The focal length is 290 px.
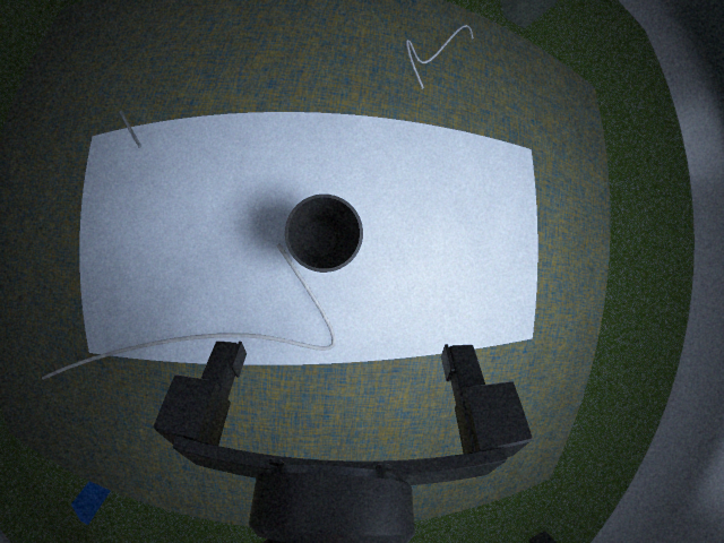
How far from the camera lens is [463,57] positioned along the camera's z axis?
349 millimetres

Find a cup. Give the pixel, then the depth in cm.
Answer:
[324, 233], 31.7 cm

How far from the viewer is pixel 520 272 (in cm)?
38.1

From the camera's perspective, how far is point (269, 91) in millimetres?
297

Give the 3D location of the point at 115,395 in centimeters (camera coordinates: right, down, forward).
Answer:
(-34.7, 17.4, 27.1)

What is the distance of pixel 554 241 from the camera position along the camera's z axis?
0.397m

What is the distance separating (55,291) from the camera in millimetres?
243

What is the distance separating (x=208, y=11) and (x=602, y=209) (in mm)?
787

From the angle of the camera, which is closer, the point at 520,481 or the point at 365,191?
the point at 365,191

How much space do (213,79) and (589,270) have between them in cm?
68.7

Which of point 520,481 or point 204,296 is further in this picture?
point 520,481

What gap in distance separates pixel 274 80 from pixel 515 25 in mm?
1816

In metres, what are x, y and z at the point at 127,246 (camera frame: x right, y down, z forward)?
(-0.290, -0.031, 0.271)

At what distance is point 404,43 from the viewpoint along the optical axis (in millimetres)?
328

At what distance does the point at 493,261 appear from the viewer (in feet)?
1.212

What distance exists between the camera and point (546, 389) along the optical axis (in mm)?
415

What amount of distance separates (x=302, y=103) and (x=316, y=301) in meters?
0.242

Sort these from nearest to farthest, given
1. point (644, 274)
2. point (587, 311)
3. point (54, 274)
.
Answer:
point (54, 274) → point (587, 311) → point (644, 274)
